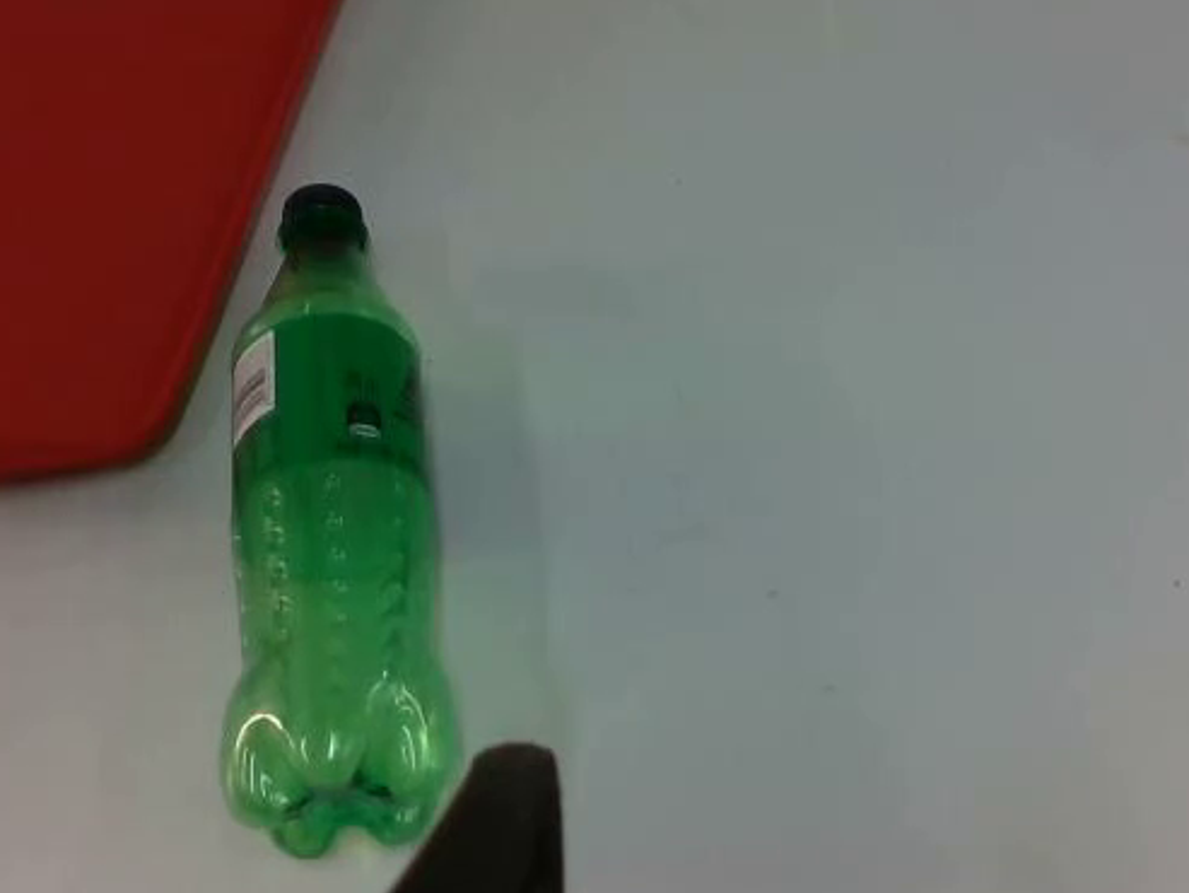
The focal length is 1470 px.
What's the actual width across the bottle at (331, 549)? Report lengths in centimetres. Roughly 5.8 centimetres.
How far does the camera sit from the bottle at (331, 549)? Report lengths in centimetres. Looks like 40.5 centimetres.
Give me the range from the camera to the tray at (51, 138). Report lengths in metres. That's 0.601 metres.
